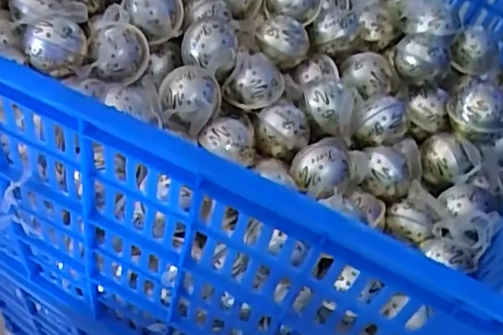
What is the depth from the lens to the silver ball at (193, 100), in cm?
61.7
